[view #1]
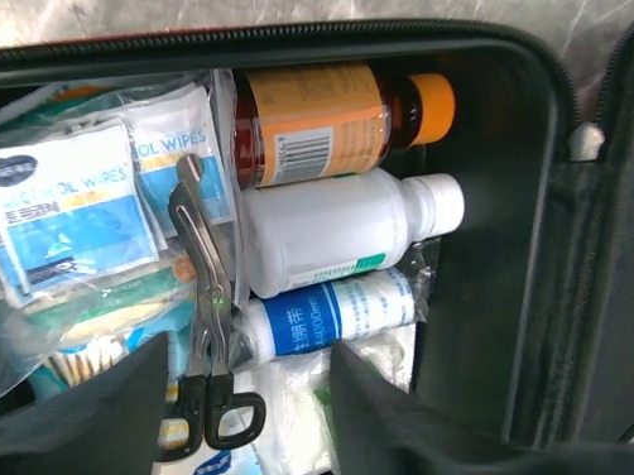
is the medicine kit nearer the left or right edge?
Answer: left
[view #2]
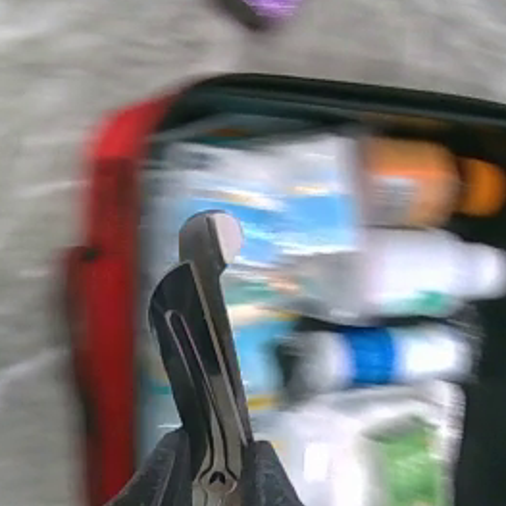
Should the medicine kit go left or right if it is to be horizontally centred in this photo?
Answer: left
